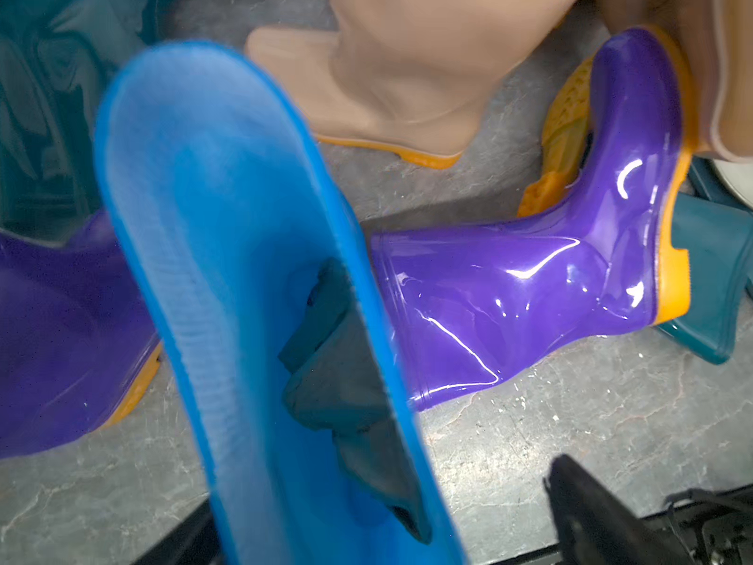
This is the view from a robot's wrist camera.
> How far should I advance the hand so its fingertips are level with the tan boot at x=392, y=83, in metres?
about 0.233 m
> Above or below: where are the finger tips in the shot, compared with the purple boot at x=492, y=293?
below
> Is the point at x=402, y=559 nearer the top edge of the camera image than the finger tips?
no
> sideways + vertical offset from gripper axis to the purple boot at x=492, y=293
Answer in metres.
0.073 m to the right / 0.047 m down
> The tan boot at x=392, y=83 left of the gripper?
yes
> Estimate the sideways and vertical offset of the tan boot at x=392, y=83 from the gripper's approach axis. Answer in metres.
0.016 m to the left / 0.110 m up
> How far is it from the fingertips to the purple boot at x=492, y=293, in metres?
about 0.209 m
